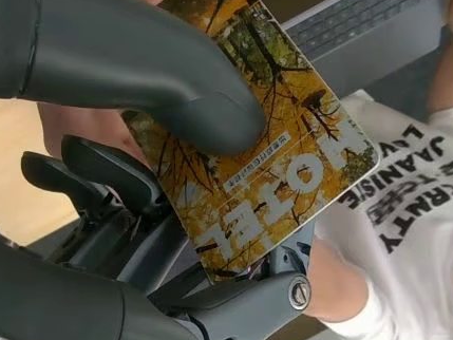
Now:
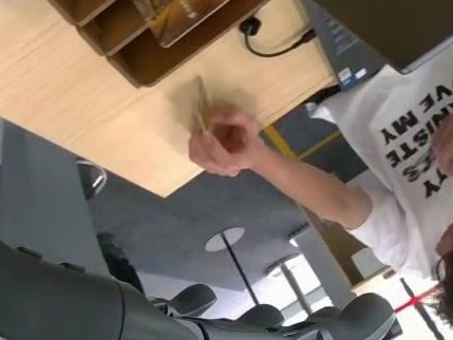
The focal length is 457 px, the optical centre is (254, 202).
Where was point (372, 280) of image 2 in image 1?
out of view
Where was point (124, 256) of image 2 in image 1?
hidden
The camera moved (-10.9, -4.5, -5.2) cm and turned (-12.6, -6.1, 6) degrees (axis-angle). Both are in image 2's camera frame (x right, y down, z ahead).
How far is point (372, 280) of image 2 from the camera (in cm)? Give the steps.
Same point in image 1: out of view, so can't triangulate
Estimated depth ≈ 248.2 cm
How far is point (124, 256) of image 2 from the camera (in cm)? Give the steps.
Same point in image 1: hidden, so can't triangulate
Estimated depth ≈ 251.7 cm
